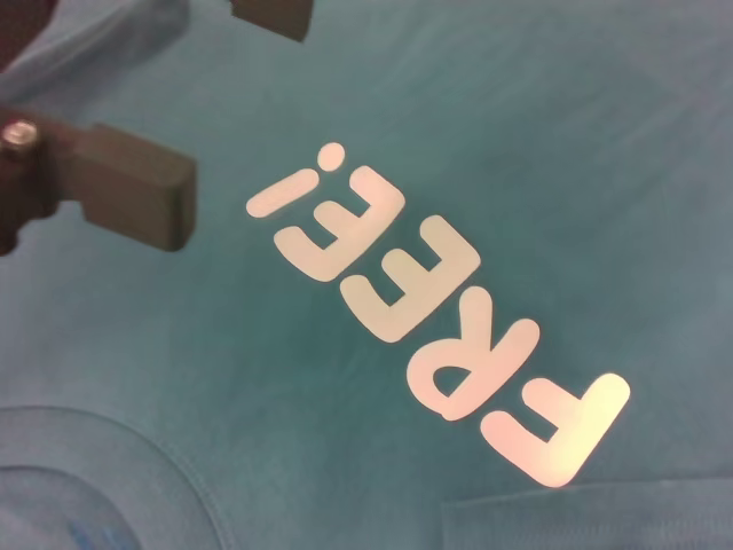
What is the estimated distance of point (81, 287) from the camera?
301mm

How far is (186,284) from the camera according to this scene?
296 millimetres

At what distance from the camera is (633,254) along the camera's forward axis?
0.277 m

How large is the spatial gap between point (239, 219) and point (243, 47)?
111mm

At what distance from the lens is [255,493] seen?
9.73 inches

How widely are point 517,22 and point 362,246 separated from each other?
151 mm

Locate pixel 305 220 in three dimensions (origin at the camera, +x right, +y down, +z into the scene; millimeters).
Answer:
(-30, -25, 307)

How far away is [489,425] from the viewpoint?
249 mm

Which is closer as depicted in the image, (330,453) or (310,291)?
(330,453)

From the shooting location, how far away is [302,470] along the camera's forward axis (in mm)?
249

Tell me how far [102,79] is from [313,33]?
113 millimetres

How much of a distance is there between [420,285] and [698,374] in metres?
0.106

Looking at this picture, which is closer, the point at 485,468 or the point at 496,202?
the point at 485,468

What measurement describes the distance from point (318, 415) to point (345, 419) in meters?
0.010

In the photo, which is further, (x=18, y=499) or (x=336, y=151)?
(x=336, y=151)

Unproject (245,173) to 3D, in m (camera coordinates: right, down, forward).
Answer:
(-0.060, -0.049, 0.325)

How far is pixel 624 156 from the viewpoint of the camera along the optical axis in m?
0.303

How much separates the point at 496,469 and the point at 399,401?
0.138 feet

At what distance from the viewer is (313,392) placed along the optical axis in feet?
0.867

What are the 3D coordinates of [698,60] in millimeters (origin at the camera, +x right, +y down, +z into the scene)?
(152, -102, 328)

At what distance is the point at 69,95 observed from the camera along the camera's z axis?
363 millimetres

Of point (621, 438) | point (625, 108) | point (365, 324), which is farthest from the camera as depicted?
point (625, 108)

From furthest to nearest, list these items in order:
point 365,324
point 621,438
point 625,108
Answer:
point 625,108, point 365,324, point 621,438
